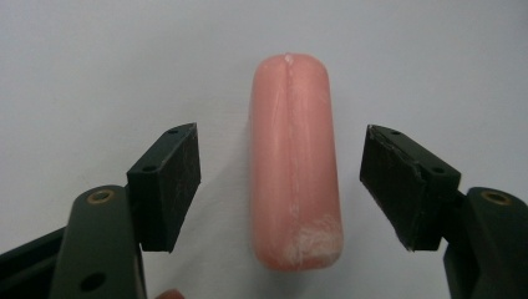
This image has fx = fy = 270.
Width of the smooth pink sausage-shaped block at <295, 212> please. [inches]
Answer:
1.1
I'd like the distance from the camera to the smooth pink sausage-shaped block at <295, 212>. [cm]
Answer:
8.3
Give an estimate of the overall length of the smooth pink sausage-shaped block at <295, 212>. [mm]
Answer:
74
